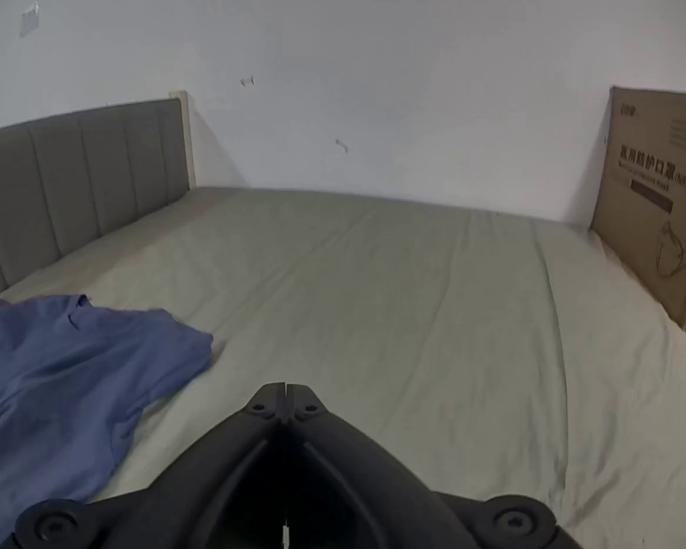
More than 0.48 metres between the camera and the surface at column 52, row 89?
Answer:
yes
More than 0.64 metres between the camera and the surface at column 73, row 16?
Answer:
yes
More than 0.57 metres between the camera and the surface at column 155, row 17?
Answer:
yes
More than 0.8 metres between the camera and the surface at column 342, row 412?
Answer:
no
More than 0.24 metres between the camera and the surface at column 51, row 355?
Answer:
yes
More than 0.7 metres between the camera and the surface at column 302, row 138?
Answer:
yes
